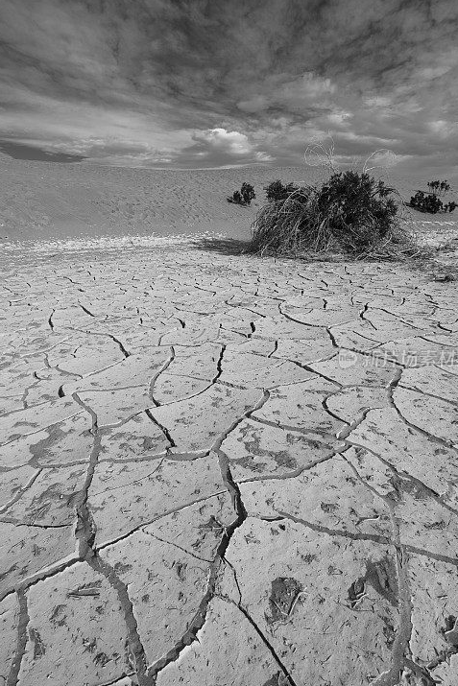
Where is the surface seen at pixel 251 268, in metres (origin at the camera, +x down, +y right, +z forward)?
(-1.04, 0.31, 5.42)

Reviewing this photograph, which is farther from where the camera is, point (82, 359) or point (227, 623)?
point (82, 359)

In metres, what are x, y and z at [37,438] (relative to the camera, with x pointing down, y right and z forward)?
(0.43, -0.85, 1.73)

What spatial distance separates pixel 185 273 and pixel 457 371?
3556 millimetres

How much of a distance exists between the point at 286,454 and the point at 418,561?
602 millimetres

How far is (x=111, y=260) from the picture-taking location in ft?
20.2

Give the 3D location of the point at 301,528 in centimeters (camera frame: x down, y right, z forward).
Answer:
(61, 24, 125)

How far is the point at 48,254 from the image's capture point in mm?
6673

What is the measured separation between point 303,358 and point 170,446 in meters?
1.16

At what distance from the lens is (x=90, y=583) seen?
3.56 ft

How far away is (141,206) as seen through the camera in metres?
12.1

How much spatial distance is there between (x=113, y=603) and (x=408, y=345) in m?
2.35

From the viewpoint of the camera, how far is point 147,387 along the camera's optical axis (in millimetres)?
2170

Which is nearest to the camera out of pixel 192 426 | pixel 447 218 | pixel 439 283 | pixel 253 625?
pixel 253 625

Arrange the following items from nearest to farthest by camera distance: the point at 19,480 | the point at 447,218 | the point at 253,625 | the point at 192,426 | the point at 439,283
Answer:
1. the point at 253,625
2. the point at 19,480
3. the point at 192,426
4. the point at 439,283
5. the point at 447,218

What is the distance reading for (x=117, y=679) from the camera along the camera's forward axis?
2.83 feet

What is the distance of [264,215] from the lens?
6727 millimetres

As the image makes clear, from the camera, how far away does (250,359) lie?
2.50 meters

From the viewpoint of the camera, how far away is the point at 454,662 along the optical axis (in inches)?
34.5

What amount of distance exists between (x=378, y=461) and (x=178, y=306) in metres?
2.52

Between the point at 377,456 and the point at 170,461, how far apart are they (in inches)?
33.5

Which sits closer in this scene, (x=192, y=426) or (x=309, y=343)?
(x=192, y=426)
